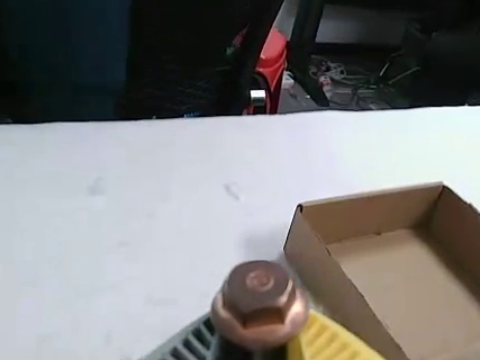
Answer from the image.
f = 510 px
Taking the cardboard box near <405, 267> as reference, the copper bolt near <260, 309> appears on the left side in the photo.
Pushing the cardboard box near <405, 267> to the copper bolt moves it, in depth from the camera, closer
